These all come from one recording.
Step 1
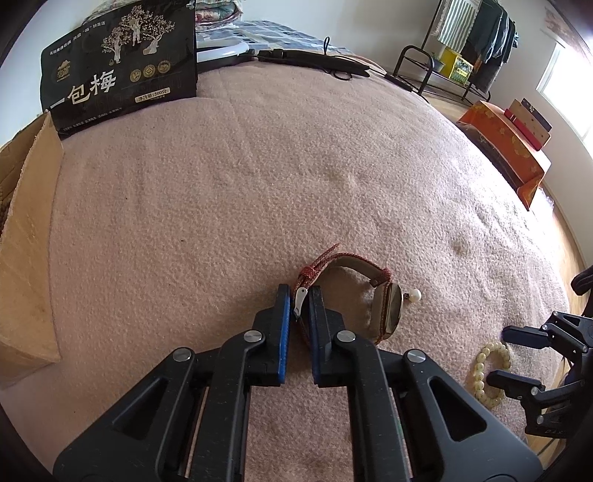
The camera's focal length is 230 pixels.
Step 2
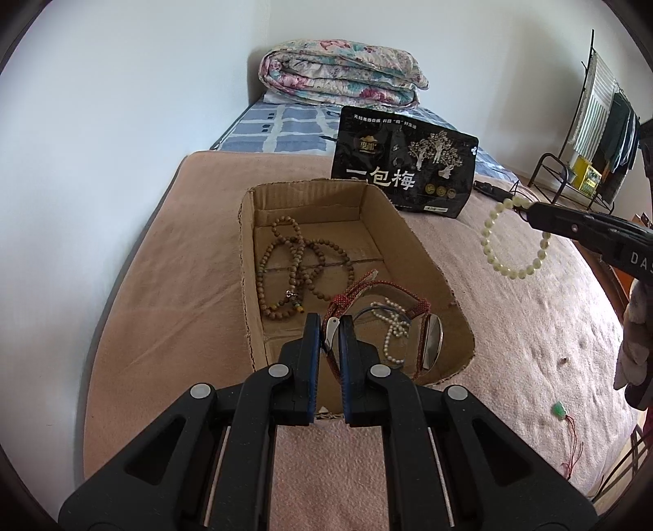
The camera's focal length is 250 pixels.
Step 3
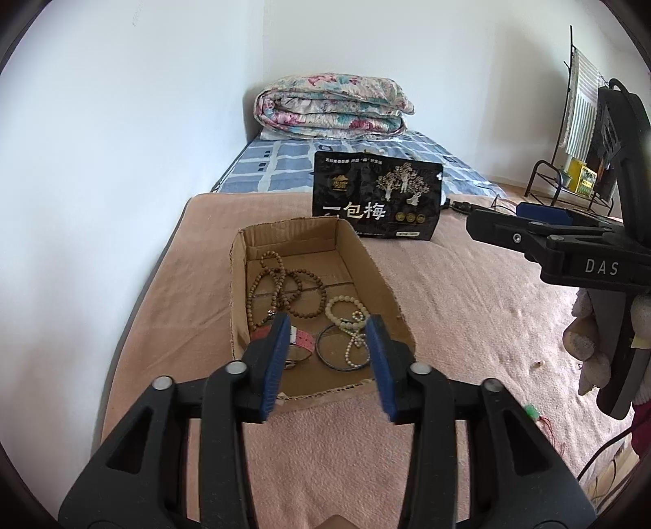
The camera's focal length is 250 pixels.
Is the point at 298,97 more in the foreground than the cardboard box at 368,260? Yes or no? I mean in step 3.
no
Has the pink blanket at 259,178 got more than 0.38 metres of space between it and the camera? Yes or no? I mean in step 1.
no
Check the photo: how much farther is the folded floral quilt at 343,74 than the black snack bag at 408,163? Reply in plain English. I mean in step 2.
0.493 metres.
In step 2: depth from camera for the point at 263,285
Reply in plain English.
Depth: 0.259 metres.
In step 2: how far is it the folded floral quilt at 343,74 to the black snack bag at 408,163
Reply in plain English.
Approximately 0.796 metres.
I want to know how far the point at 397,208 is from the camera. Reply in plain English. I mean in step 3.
Somewhere near 0.435 metres.
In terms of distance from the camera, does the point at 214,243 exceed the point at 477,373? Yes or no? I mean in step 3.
yes
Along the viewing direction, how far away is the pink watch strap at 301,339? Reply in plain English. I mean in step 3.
Approximately 0.232 metres.
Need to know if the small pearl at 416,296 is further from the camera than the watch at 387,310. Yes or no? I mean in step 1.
yes
